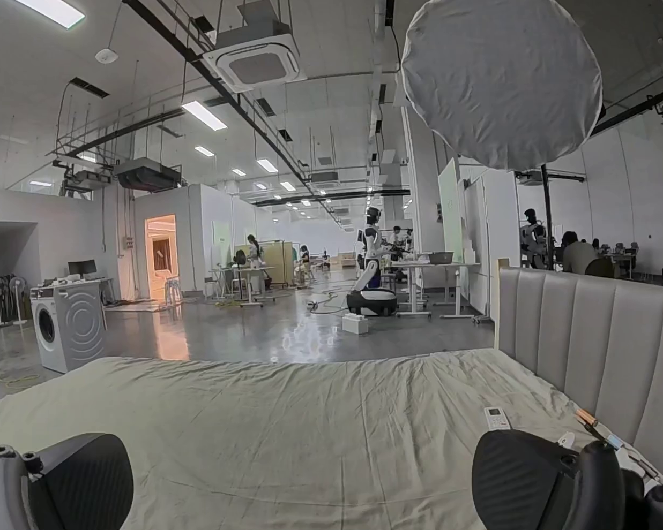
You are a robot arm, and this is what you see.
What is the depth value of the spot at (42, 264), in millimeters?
4831 millimeters
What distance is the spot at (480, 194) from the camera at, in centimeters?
355.9 centimeters
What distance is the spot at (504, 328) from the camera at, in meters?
1.099 meters
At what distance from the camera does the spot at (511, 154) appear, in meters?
1.148 meters
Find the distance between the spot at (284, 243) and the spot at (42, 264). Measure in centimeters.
614.7 centimeters
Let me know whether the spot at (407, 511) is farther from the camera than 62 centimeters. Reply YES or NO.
NO
